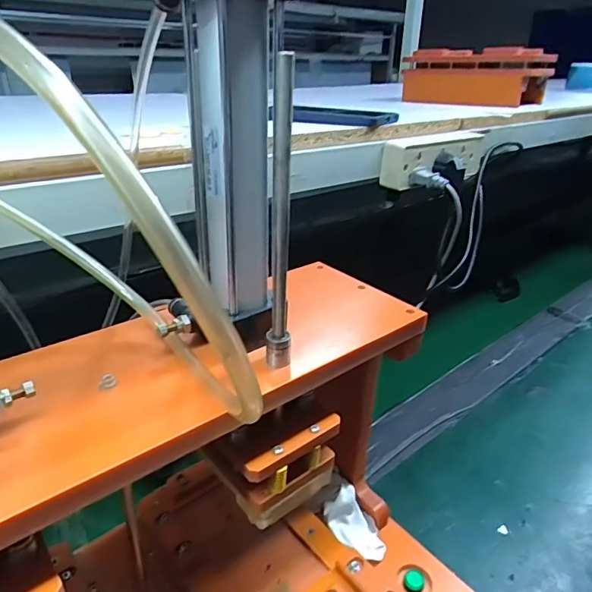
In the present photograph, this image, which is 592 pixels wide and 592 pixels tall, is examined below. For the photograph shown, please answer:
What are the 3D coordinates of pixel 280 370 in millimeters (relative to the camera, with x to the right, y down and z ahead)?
(-9, 45, 286)

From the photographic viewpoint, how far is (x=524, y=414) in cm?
82.3

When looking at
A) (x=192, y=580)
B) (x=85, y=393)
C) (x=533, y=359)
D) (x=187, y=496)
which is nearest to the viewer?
(x=85, y=393)

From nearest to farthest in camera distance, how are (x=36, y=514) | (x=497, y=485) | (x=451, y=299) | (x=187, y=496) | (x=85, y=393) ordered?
(x=36, y=514) → (x=85, y=393) → (x=187, y=496) → (x=497, y=485) → (x=451, y=299)

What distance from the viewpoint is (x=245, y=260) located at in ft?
0.91

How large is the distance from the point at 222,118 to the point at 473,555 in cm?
56.2

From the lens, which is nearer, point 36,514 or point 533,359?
point 36,514

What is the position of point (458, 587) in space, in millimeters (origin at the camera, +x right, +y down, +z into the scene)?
(142, 254, 413)

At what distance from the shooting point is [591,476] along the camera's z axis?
70.5 centimetres

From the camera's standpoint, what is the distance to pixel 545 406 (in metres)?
0.83

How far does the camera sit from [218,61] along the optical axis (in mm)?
225

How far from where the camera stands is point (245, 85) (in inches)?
9.27

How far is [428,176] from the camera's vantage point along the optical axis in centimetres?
53.2

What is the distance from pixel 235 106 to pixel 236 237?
0.07 metres

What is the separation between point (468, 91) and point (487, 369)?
531mm

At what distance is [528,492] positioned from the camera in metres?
0.67

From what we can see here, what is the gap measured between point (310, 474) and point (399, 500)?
35.4 cm

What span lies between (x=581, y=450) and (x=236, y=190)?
750 mm

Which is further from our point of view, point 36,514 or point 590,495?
point 590,495

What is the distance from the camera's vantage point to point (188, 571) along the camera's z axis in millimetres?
375

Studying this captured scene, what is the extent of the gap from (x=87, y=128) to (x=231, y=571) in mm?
372

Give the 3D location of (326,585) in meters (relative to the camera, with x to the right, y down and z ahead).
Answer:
(0.024, 0.224, 0.368)

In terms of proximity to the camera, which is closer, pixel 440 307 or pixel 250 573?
pixel 250 573
